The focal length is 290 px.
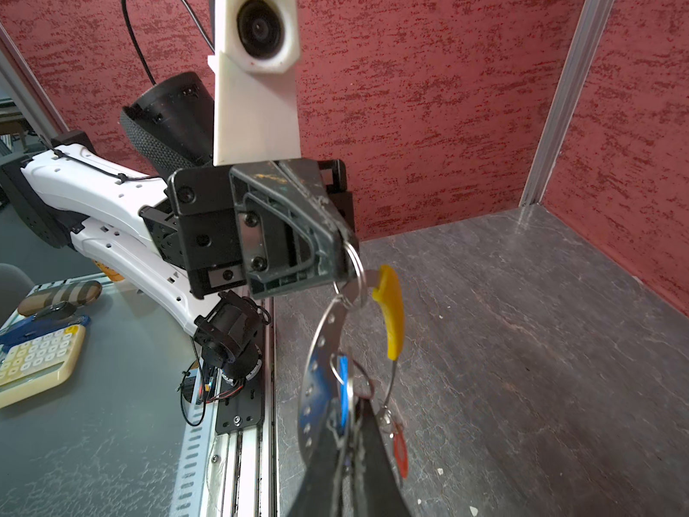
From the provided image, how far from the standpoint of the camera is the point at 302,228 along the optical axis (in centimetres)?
10.8

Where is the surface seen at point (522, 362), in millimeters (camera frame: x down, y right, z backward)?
(157, 287, -476)

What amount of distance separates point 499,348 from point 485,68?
517 millimetres

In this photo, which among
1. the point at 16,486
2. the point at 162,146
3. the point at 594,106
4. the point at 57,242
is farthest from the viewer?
the point at 594,106

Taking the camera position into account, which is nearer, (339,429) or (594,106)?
(339,429)

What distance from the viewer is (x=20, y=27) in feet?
1.387

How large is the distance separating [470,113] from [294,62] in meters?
0.627

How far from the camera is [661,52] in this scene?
482mm

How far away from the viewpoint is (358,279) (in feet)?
0.334

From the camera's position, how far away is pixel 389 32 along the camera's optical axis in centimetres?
51.8

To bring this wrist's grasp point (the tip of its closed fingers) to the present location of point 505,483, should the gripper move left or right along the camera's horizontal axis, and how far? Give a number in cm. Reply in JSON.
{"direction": "right", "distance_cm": 20.2}

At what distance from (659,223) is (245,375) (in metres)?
0.781

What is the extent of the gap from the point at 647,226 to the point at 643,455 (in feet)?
1.293

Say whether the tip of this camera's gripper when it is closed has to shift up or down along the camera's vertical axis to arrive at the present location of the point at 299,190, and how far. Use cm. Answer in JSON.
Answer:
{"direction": "up", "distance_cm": 7.4}

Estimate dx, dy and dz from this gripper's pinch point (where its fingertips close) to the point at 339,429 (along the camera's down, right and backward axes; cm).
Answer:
(-0.5, 0.1, 1.6)

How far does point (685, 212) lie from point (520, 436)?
1.513 ft

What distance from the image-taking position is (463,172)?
734 mm

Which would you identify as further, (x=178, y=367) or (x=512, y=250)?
(x=512, y=250)

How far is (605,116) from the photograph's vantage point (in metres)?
0.591

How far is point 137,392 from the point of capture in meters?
0.494

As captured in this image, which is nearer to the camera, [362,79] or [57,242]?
[57,242]

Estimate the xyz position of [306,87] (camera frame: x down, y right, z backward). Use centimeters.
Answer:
(-30.6, -7.2, -54.5)

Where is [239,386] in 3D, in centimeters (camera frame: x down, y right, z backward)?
(19.1, -16.9, -47.0)

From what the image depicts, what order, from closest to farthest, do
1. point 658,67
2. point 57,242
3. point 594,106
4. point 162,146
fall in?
point 162,146, point 57,242, point 658,67, point 594,106

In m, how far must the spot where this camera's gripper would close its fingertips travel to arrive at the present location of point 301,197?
0.075

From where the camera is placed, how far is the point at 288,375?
494mm

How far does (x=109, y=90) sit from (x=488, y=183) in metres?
0.840
